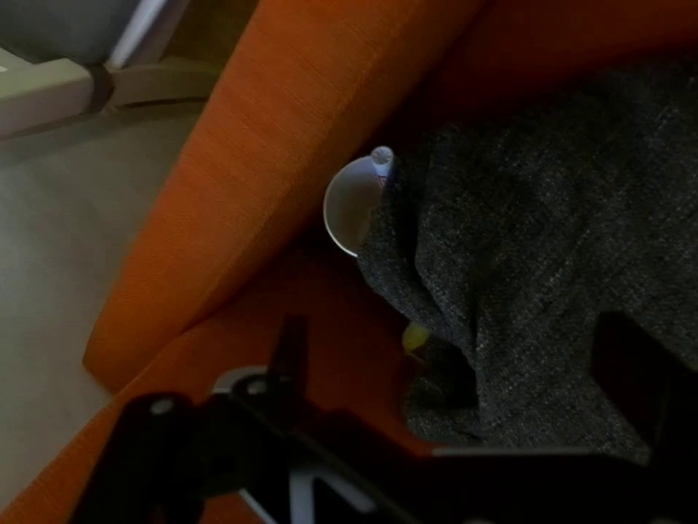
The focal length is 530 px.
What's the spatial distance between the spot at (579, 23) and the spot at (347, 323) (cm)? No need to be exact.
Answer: 32cm.
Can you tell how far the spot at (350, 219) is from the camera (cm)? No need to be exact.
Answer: 45cm.
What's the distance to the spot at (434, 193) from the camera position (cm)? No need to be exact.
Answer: 38cm.
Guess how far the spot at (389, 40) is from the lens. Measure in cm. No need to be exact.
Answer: 30cm.
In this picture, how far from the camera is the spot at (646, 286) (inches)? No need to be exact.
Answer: 14in.
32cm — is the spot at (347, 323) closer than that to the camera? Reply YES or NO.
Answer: NO.
